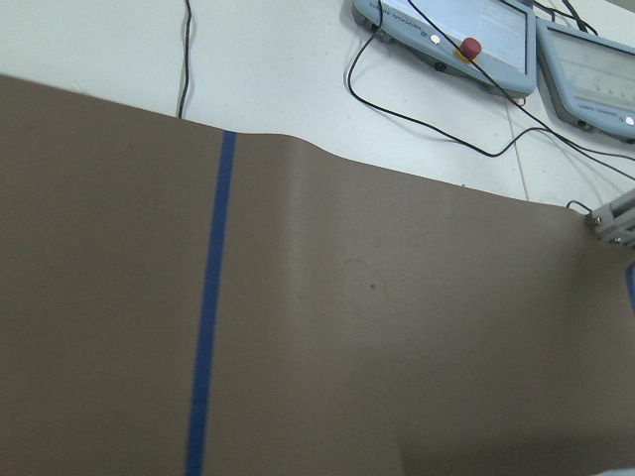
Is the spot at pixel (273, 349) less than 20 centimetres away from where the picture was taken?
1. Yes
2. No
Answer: 2. No
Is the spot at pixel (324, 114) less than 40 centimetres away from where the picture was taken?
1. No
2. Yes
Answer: 1. No
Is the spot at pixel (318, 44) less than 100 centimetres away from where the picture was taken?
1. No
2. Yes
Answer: 2. Yes
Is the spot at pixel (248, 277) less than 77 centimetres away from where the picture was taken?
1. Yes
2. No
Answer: 1. Yes
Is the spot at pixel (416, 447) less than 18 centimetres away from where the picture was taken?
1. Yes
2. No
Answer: 2. No
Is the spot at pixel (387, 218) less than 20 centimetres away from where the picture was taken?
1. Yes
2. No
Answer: 2. No
